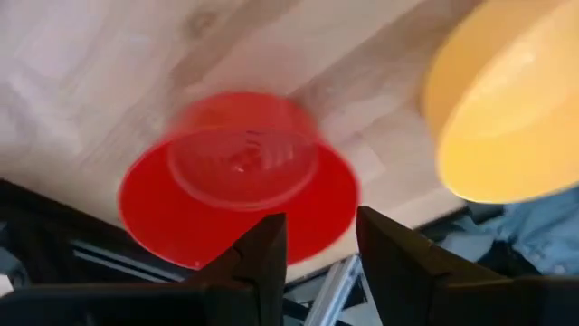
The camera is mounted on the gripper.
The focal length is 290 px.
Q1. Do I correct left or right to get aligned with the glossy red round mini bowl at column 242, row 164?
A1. left

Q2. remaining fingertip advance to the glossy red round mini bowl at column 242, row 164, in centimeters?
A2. about 7.6 cm

